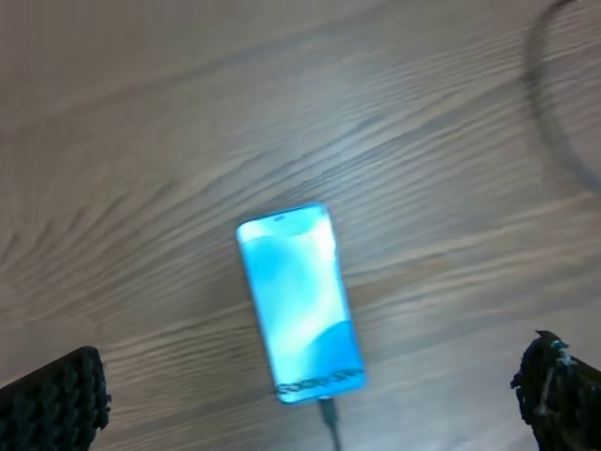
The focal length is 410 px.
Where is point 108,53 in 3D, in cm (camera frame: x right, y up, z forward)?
(-17.0, 15.2, 35.9)

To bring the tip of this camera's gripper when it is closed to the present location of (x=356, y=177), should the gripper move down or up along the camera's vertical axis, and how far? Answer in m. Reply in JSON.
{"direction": "up", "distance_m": 0.075}

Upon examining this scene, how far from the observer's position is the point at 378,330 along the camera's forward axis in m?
0.346

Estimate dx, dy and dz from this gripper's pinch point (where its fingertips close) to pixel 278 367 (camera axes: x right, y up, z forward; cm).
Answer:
(-1.8, -8.4, 24.3)

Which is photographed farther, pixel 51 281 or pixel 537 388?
pixel 51 281

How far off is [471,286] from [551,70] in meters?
0.202

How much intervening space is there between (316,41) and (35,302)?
33.3cm

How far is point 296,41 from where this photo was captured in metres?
0.357

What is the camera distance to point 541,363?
0.086 meters

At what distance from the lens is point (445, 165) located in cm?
35.1

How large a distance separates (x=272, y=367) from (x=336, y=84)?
0.249 m

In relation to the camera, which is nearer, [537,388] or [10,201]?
[537,388]

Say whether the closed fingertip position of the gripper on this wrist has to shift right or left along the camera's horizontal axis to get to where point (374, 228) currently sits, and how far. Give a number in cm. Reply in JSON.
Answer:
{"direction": "right", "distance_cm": 6.4}

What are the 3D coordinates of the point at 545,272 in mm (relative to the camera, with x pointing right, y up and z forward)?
(210, -40, 346)

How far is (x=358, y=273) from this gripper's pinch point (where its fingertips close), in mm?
258

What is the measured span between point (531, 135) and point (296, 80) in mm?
211

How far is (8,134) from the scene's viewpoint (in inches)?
14.07

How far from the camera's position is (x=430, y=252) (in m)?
0.348

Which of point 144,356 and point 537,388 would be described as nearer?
point 537,388

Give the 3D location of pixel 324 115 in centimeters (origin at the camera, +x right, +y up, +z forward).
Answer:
(2.1, 9.5, 35.4)

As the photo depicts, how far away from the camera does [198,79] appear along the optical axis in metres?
0.357

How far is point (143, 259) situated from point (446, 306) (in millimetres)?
263

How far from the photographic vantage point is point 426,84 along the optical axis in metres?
0.354

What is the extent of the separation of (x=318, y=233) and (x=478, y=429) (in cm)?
21.5

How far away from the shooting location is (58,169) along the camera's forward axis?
0.355m
